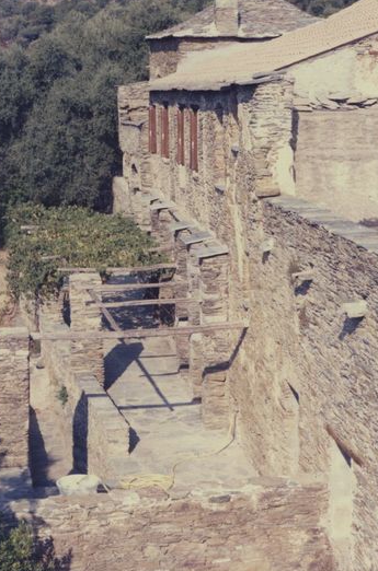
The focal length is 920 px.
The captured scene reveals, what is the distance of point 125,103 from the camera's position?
76.2ft

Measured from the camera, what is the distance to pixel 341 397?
856 centimetres

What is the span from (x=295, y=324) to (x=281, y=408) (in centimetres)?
123

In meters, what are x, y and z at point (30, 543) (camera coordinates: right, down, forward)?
(-1.36, 2.21, 7.90)

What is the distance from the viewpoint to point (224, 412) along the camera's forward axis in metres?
13.4

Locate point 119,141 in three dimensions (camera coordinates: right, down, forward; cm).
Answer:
(-190, -398, 2525)

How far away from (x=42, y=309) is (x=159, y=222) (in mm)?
3288

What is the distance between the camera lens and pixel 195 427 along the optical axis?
1370cm

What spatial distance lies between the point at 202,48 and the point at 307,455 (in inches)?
599

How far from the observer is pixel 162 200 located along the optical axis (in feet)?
63.1

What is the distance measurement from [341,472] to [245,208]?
4194mm

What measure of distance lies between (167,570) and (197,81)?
8916mm

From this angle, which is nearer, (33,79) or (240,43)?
(240,43)

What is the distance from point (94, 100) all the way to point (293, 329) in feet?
57.3

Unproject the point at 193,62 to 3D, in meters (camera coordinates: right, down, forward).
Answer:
(0.11, -5.43, 22.27)

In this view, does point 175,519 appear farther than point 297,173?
No

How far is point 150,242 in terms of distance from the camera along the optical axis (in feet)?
57.7

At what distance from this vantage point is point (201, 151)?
15.0m

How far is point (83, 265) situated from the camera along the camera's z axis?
16643 mm

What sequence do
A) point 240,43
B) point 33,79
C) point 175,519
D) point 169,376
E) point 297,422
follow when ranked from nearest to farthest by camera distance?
point 175,519 < point 297,422 < point 169,376 < point 240,43 < point 33,79

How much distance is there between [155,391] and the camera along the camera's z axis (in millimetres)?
15305

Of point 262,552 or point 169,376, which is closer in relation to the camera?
point 262,552

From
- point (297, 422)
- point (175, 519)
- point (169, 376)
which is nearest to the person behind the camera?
point (175, 519)
